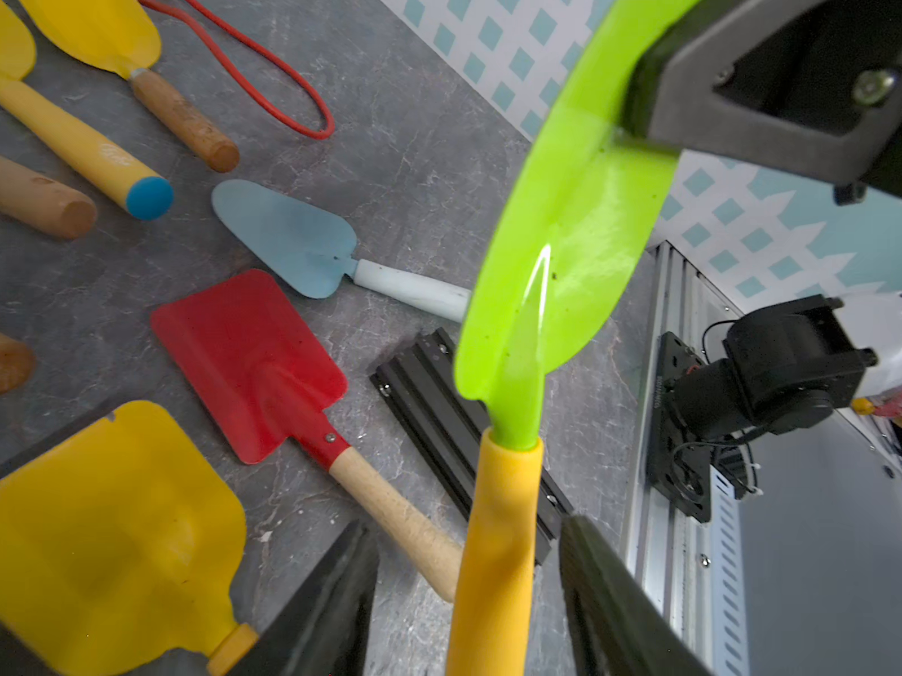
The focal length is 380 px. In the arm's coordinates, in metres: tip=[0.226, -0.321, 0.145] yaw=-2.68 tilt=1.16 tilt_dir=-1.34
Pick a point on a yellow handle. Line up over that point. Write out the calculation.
Yellow handle: pixel (495, 556)
Spot straight below the gripper: (462, 541)
Gap right in the picture ≈ 0.009 m
Gap up in the picture ≈ -0.003 m
Picture right, in the arm's axes = (cos(yaw), sin(yaw)) = (cos(-2.68), sin(-2.68)) = (-0.895, -0.445)
Picture up, in the arm's axes = (-sin(yaw), cos(yaw)) = (0.445, -0.895)
Move = gap right × picture right + gap up × picture up = 0.009 × (-0.895, -0.445) + (-0.003) × (0.445, -0.895) = (-0.009, -0.001) m
Goal = tip + move = (0.226, -0.321) + (-0.009, -0.001) = (0.217, -0.322) m
Distance to move = √((-0.009)² + (-0.001)²) = 0.009 m
Lined up before moving (within 0.02 m)? 0.009 < 0.02, so yes
